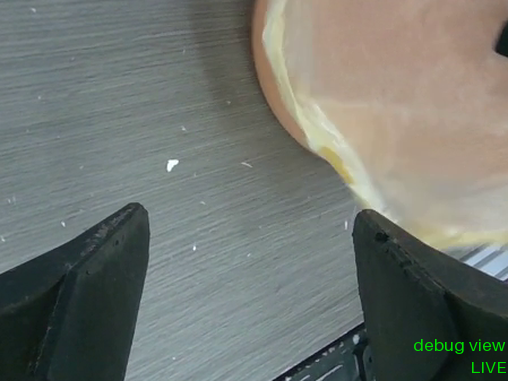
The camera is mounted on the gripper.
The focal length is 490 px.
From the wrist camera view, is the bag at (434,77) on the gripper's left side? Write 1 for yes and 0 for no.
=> 0
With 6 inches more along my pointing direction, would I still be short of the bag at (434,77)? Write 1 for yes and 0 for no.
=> 0
